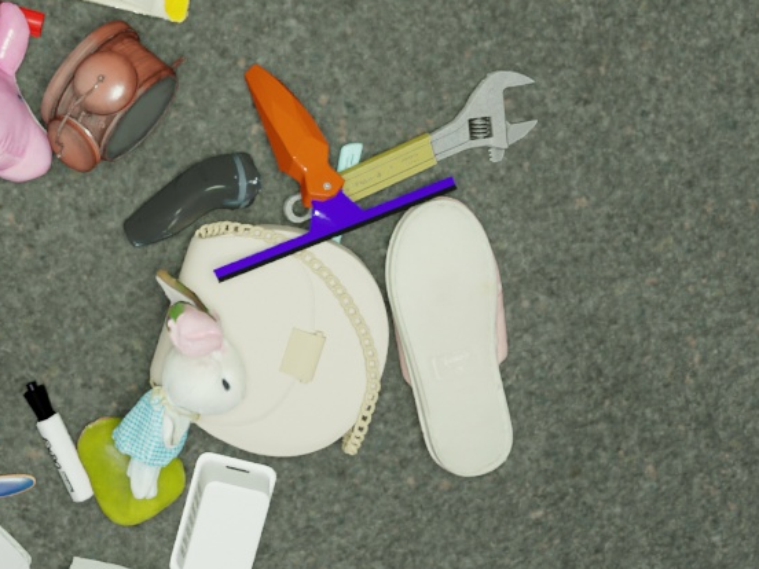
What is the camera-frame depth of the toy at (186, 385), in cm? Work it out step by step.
Opposite edges: (191, 292), (134, 498)
True size across the view ≈ 19.1 cm
Size in the image = √((191 - 134)² + (498 - 292)²) = 214 px
Focal length ≈ 1260 px
Depth = focal length · true size / size in the image = 1260 · 19.1 / 214 = 112.5 cm
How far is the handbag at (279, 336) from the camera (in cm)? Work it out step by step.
Opposite edges: (279, 225), (279, 457)
True size across the view ≈ 22.1 cm
Size in the image = 457 - 225 = 232 px
Depth = focal length · true size / size in the image = 1260 · 22.1 / 232 = 120.0 cm
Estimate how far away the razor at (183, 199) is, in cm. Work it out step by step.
Opposite edges: (123, 223), (258, 170)
True size across the view ≈ 13.9 cm
Size in the image = √((258 - 123)² + (223 - 170)²) = 145 px
Depth = focal length · true size / size in the image = 1260 · 13.9 / 145 = 120.8 cm
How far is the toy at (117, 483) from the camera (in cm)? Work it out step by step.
Opposite edges: (79, 436), (173, 501)
True size across the view ≈ 11.2 cm
Size in the image = √((173 - 79)² + (501 - 436)²) = 114 px
Depth = focal length · true size / size in the image = 1260 · 11.2 / 114 = 123.8 cm
